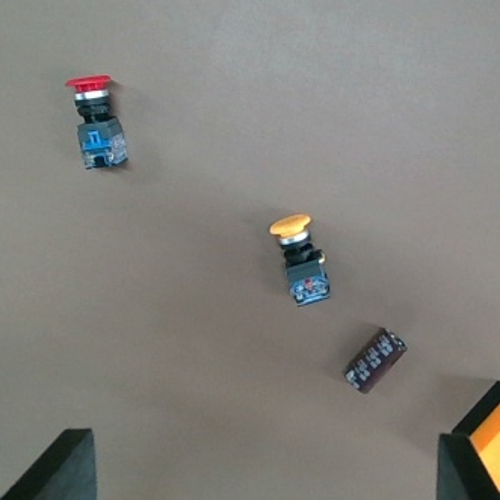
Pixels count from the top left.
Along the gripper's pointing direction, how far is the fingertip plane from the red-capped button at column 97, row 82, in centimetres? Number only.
35.7

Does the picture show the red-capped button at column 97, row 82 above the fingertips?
yes

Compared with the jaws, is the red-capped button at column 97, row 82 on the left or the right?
left

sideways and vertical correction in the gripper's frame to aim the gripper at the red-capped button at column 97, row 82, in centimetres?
16.8 to the left; 15.1 up

